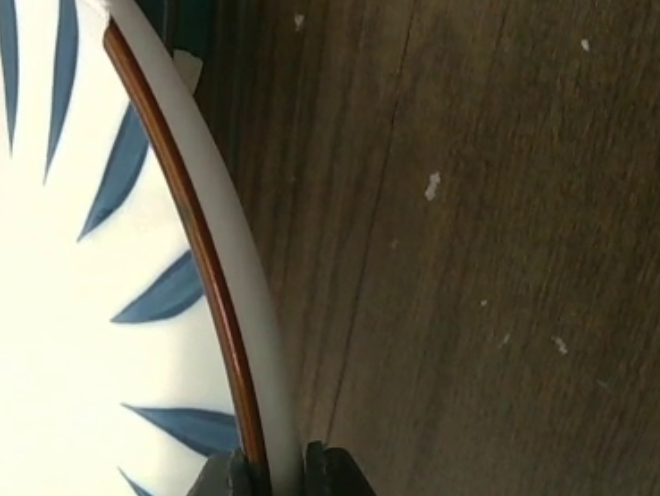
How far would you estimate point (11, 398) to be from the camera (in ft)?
0.58

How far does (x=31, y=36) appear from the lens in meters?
0.13

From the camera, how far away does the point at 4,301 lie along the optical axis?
0.549ft

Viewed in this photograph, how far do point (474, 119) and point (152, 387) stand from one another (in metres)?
0.12

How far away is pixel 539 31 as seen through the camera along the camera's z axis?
0.19 m

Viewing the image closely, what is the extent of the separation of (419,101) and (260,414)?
15.6 cm

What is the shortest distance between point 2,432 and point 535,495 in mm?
157

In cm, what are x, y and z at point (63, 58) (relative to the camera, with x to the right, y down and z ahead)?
(-4.8, -3.4, 12.2)

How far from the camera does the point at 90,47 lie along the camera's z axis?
11.5cm

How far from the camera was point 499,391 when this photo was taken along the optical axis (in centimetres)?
22.1

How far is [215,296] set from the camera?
80 millimetres

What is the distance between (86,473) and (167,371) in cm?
4.9

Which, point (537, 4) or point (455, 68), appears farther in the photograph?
point (455, 68)

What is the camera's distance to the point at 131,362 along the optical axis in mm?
134

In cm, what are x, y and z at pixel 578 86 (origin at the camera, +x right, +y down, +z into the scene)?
(6.4, -4.2, 18.5)

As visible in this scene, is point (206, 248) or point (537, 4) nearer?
point (206, 248)

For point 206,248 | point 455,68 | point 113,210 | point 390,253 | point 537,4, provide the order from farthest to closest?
point 390,253 → point 455,68 → point 537,4 → point 113,210 → point 206,248

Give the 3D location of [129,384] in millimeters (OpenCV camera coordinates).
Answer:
(-40, 27, 137)

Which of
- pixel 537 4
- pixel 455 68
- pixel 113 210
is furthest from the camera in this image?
pixel 455 68

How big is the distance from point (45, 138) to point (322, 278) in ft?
0.47

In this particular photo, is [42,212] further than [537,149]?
No

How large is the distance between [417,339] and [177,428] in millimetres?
126

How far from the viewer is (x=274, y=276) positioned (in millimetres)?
285
